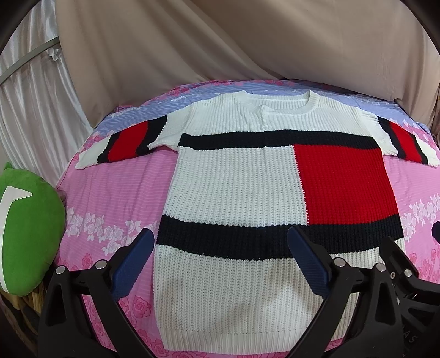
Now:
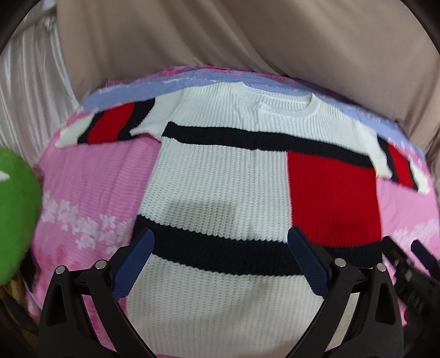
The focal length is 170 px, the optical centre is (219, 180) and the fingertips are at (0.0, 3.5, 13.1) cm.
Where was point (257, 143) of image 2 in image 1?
[264, 142]
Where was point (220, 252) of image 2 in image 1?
[242, 240]
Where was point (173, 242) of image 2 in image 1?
[197, 236]
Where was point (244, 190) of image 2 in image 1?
[258, 182]
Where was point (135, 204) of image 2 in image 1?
[160, 207]
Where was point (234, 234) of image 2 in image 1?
[253, 222]
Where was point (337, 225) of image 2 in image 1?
[350, 204]
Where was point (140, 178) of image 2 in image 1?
[162, 185]
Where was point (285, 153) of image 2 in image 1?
[292, 147]
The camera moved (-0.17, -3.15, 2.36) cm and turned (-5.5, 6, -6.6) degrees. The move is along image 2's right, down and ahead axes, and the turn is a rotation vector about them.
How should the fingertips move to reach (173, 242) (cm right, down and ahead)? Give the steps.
Match in image 1: (197, 236)
Lens distortion: too large to triangulate
Depth ≈ 21.6 cm
Right of the camera ≈ -6.2 cm
Down from the camera ≈ 8.5 cm
Offset = (right, down, depth) − fingertips = (-6.2, 8.5, 21.6) − (0.0, 3.5, 13.1) = (-6.2, 5.0, 8.5) cm
Would closing now pinch that exact spot? no
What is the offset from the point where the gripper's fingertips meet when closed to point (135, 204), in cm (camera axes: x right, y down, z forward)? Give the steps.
Match in image 1: (160, 207)
Lens distortion: small
With the camera's turn undone = (160, 207) rotated by (5.5, -6, 6.6) degrees = (138, 183)
Shift in y = 183 − 204 = -21 px
Pixels from centre = 183 − 180 = 3 px
Depth = (focal length × move down − pixels from centre × move ahead) ÷ shift = (170 × (-3.15) − 3 × 2.36) ÷ (-21) = (-535.5 − 7.08) ÷ (-21) = -542.58 ÷ (-21) = 25.8 cm
Right of the camera ≈ -14.0 cm
Down from the camera ≈ 4.0 cm
Offset = (right, down, depth) − fingertips = (-14.0, 4.0, 25.8) − (0.0, 3.5, 13.1) = (-14.0, 0.5, 12.7) cm
Would closing now pinch that exact spot? no
